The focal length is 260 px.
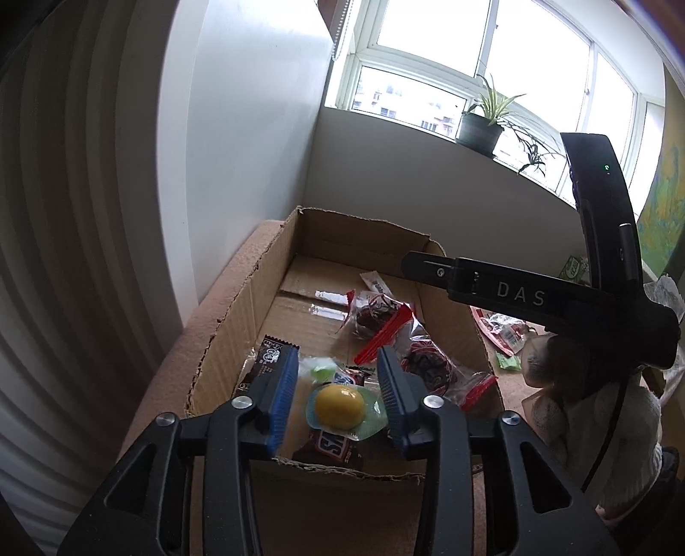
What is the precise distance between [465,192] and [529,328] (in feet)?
1.905

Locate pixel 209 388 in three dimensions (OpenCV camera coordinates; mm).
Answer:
(-66, 54, 118)

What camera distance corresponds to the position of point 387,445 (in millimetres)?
148

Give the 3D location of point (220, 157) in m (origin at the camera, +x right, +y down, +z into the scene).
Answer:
(-0.110, -0.119, 0.209)

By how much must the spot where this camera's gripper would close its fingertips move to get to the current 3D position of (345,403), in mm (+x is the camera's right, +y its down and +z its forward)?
(4, 30, 2)

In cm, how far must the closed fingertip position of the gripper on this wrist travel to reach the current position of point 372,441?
7.3

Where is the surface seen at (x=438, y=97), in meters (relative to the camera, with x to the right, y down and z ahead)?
(0.569, -1.059, 1.139)

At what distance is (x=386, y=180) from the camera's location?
0.733 m

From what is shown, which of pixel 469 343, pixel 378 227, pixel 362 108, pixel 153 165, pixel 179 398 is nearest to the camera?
pixel 153 165

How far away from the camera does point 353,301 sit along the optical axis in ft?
0.787

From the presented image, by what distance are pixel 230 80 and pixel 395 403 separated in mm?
260

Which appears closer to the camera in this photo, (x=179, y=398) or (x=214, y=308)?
(x=179, y=398)

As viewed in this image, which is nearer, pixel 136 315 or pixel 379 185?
pixel 136 315

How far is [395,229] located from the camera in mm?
297

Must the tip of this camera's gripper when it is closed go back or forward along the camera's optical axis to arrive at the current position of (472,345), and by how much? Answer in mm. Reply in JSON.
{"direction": "forward", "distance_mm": 42}

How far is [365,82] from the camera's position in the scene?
3.735ft

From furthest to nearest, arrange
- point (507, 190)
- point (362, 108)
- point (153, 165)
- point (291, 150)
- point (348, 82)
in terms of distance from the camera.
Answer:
point (362, 108) → point (348, 82) → point (507, 190) → point (291, 150) → point (153, 165)

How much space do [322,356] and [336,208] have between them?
662 millimetres

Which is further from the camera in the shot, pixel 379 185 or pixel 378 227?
pixel 379 185

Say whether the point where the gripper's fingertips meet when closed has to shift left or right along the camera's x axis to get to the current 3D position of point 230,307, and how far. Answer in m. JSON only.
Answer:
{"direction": "left", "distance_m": 0.062}

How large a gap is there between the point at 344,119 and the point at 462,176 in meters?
0.393

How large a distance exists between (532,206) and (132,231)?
103.4cm

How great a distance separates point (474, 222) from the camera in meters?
0.779

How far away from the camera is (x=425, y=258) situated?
158mm

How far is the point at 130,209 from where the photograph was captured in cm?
12.7

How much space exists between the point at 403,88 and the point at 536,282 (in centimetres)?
154.3

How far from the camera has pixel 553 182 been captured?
127.4 cm
